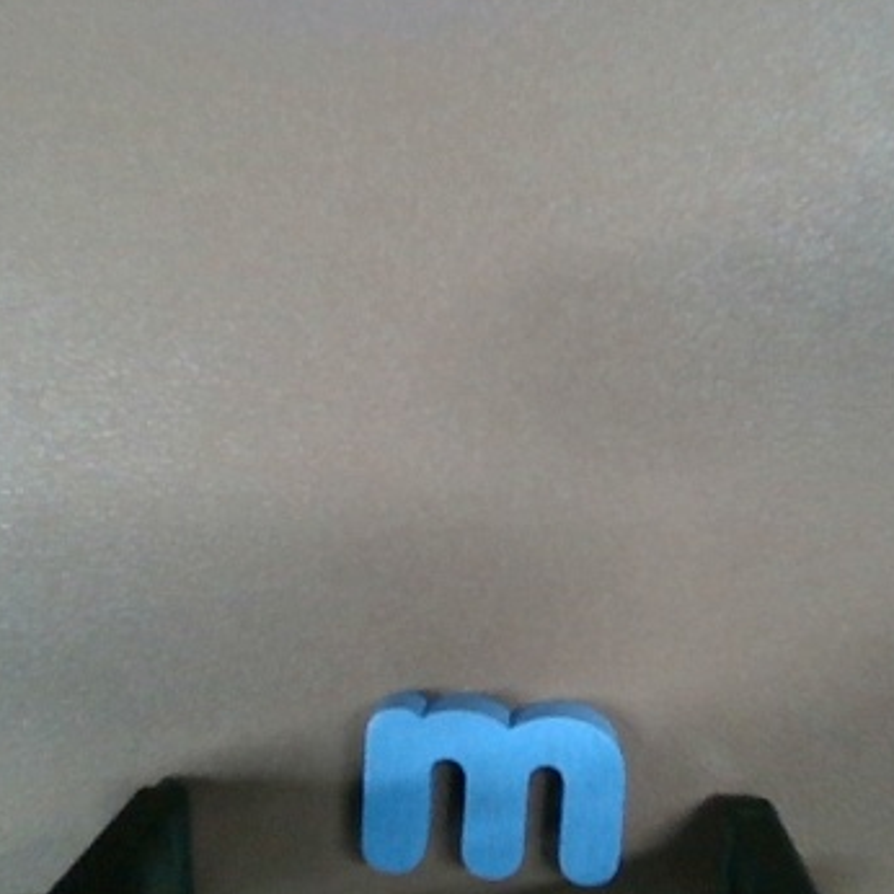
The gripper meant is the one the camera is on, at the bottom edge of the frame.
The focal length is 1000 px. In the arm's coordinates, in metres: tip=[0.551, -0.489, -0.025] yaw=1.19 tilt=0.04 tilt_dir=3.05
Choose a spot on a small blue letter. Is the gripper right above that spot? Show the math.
Small blue letter: at (489, 791)
Spot straight below the gripper: (454, 851)
Offset right in the picture ≈ 0.007 m
Offset up in the picture ≈ 0.019 m
Picture right, in the arm's axes = (cos(yaw), sin(yaw)) = (cos(1.19), sin(1.19)) = (0.372, 0.928)
Picture up, in the arm's axes = (-sin(yaw), cos(yaw)) = (-0.928, 0.372)
Move = offset right × picture right + offset up × picture up = 0.007 × (0.372, 0.928) + 0.019 × (-0.928, 0.372) = (-0.015, 0.014) m
Goal = tip + move = (0.551, -0.489) + (-0.015, 0.014) = (0.536, -0.475) m
Distance to move = √((-0.015)² + 0.014²) = 0.021 m
Lined up (within 0.02 m)? 0.021 ≥ 0.02, so no
